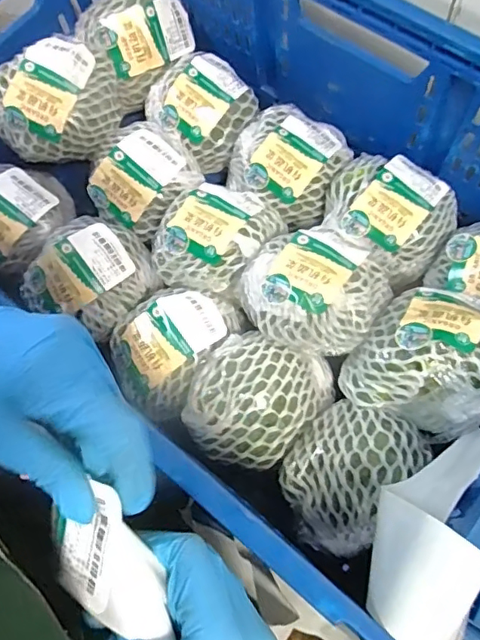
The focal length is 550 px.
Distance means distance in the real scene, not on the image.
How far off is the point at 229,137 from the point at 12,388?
42.8 cm

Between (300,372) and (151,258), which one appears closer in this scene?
(300,372)

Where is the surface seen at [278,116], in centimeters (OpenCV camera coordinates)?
(4.0, -21.0, 56.1)

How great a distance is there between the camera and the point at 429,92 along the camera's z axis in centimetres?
47.7

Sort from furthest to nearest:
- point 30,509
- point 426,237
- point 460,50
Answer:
point 426,237
point 460,50
point 30,509

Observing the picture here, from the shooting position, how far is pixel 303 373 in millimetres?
472

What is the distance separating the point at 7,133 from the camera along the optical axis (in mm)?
551

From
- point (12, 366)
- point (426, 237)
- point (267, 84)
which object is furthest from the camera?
point (267, 84)

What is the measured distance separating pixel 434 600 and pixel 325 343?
21.4 cm

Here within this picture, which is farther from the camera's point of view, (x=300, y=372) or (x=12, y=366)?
(x=300, y=372)

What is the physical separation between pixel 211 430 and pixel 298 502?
3.53 inches

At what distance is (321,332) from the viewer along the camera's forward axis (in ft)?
1.473

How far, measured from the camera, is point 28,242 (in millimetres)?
549

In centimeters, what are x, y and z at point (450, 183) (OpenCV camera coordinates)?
(21.1, -13.7, 54.4)

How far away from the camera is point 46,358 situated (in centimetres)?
23.1

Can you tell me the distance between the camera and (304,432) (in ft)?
1.541

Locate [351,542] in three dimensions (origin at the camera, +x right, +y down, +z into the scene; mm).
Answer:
(83, 165, 404)

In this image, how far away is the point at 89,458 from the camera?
0.857ft

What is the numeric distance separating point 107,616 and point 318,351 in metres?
0.271

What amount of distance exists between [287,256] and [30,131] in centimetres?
29.3

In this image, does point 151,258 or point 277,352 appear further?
point 151,258

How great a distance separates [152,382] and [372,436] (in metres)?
0.189

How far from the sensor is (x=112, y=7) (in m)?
0.574
